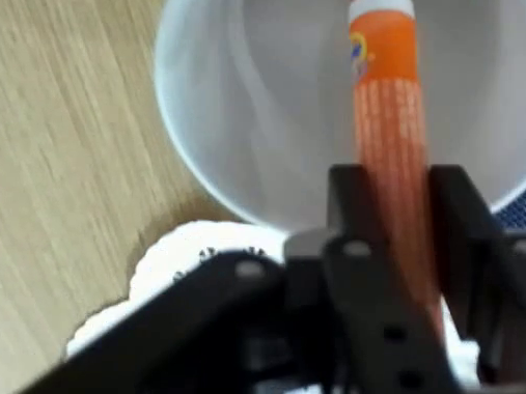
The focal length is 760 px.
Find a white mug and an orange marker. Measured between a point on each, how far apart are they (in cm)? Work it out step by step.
White mug: at (253, 77), depth ≈ 21.8 cm
Orange marker: at (387, 111), depth ≈ 16.6 cm
Gap across the image ≈ 3.2 cm
Depth gap = 21.8 - 16.6 = 5.2 cm
Straight-line distance = √(gap across the image² + depth gap²) = √(3.2² + 5.2²) = 6.1 cm
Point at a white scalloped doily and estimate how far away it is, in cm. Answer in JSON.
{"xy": [221, 232], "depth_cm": 28.9}
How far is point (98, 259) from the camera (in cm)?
30.8
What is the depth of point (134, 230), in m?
0.30
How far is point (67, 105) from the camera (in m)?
0.27
